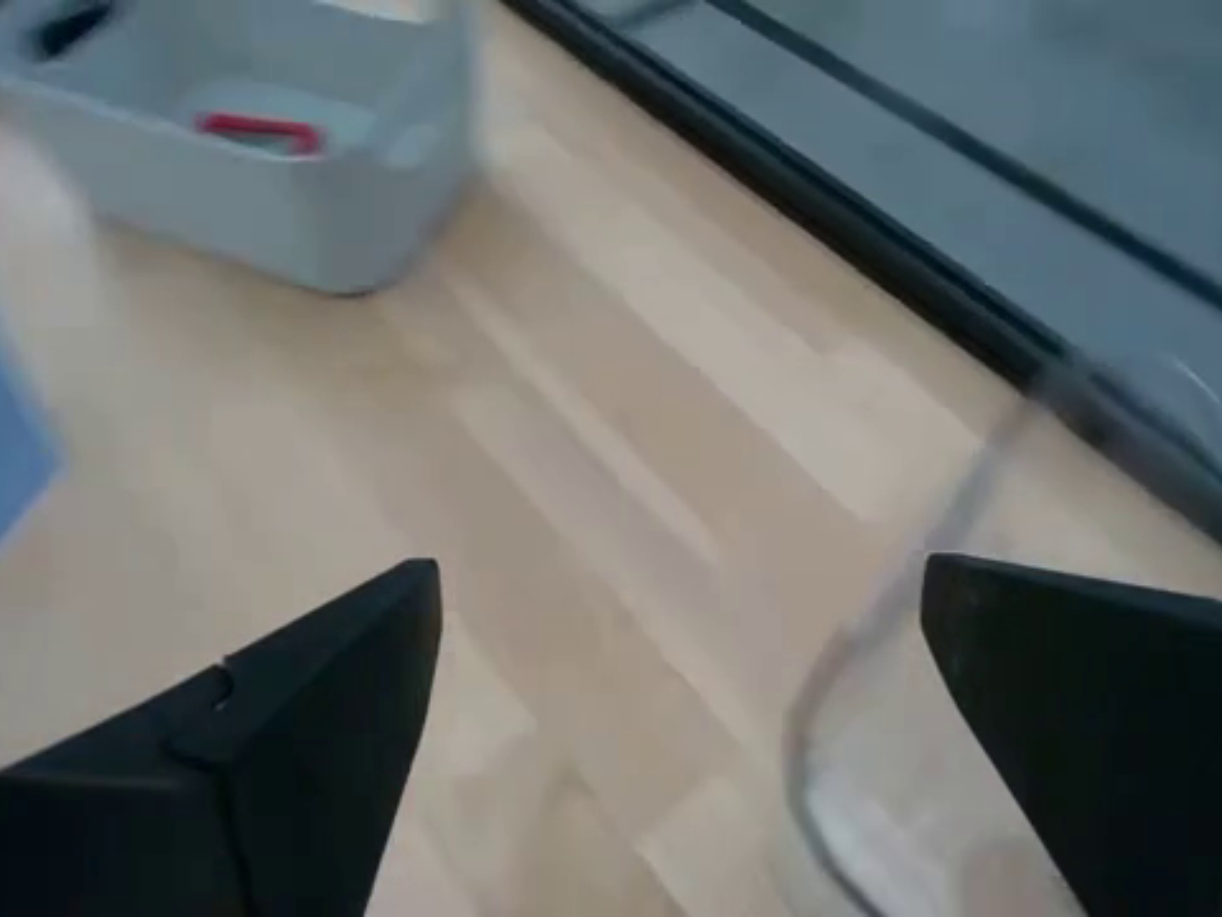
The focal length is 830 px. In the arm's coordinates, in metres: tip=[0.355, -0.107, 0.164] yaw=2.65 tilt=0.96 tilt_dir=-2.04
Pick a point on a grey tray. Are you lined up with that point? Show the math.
Grey tray: pixel (263, 115)
Going straight down, the gripper lands at: (660, 839)
Gap right in the image ≈ -0.206 m
Gap up in the image ≈ 0.356 m
Image right, in the arm's axes = (cos(yaw), sin(yaw)) = (cos(2.65), sin(2.65)) = (-0.882, 0.472)
Image up, in the arm's axes = (-sin(yaw), cos(yaw)) = (-0.472, -0.882)
Move = gap right × image right + gap up × image up = -0.206 × (-0.882, 0.472) + 0.356 × (-0.472, -0.882) = (0.014, -0.411) m
Target = tip + move = (0.355, -0.107) + (0.014, -0.411) = (0.369, -0.518) m
Distance to move = √(0.014² + (-0.411)²) = 0.411 m
Lined up (within 0.02 m)? 0.411 ≥ 0.02, so no
